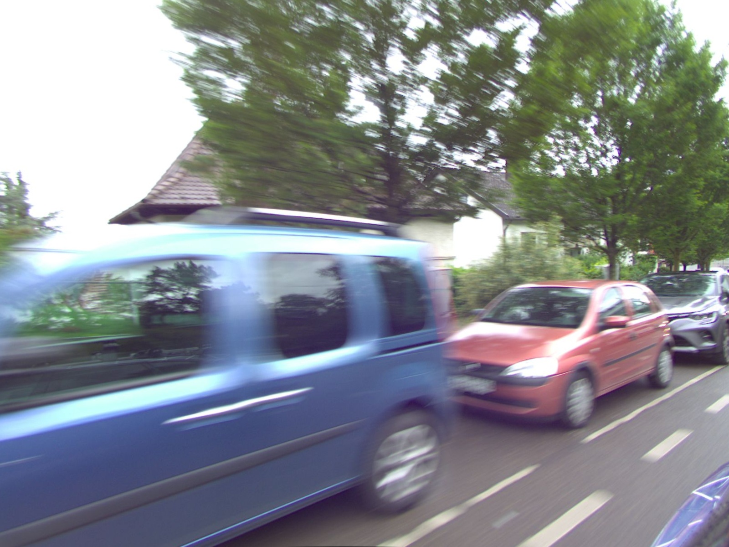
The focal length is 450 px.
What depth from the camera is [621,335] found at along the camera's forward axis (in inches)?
202

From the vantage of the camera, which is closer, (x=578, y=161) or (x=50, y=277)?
(x=50, y=277)

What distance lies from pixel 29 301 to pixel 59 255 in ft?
0.67

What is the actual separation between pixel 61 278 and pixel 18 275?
0.15 metres

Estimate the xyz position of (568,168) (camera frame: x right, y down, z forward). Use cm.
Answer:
(578, -286, 1311)

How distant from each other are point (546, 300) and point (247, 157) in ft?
14.3

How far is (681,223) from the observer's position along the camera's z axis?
1728cm

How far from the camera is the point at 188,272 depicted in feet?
6.70

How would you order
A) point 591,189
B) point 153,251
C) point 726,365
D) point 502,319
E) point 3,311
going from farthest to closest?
point 591,189, point 726,365, point 502,319, point 153,251, point 3,311

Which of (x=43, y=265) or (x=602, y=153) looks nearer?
(x=43, y=265)

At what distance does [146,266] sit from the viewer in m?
1.96

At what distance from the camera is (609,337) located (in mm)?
4939

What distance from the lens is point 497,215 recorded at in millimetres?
27201

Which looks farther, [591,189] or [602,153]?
[602,153]

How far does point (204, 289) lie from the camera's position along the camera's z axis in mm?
2140

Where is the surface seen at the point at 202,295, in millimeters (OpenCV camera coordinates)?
(-770, 100, 2108)

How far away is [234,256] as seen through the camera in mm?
2278

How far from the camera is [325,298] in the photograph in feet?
8.66

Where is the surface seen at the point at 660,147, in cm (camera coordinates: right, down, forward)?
(657, -271, 1035)

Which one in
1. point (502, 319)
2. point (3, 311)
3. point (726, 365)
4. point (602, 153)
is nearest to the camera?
point (3, 311)

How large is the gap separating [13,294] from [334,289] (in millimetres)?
1452

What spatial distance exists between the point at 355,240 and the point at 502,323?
9.86 ft

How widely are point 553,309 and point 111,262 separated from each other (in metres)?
5.93
